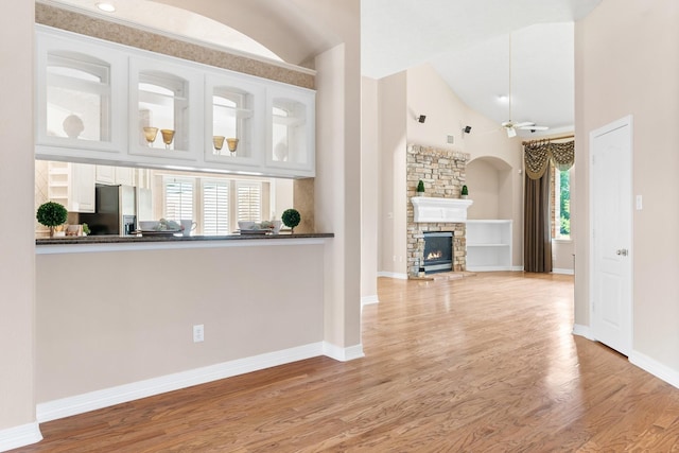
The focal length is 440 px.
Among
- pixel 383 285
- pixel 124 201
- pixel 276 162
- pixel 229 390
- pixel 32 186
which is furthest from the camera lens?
pixel 383 285

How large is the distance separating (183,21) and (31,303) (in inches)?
138

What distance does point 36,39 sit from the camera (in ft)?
8.41

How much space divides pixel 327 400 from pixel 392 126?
736cm

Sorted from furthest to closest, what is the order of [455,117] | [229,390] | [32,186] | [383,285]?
[455,117] > [383,285] > [229,390] > [32,186]

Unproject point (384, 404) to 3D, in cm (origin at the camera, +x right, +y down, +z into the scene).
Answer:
(29, 115, 284)

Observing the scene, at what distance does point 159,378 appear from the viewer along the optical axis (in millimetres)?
3029

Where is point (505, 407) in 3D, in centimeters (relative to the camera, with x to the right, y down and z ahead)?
(105, 115, 277)

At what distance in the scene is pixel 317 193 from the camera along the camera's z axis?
397 centimetres

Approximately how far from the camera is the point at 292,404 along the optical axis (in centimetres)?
285

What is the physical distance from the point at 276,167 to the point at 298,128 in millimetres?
449

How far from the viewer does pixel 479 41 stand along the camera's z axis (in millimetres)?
5121

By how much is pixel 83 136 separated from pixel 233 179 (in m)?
6.88

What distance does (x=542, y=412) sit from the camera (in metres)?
2.70

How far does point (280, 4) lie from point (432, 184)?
6707 mm

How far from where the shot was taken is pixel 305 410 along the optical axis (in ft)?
9.09

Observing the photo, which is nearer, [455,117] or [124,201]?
[124,201]

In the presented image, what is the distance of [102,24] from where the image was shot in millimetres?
2822

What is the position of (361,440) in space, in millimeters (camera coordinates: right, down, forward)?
(117, 1155, 2365)

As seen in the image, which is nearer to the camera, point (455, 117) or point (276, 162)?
point (276, 162)

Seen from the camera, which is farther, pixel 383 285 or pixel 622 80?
pixel 383 285

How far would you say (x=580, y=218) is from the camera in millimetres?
4637

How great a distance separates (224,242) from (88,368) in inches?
46.7
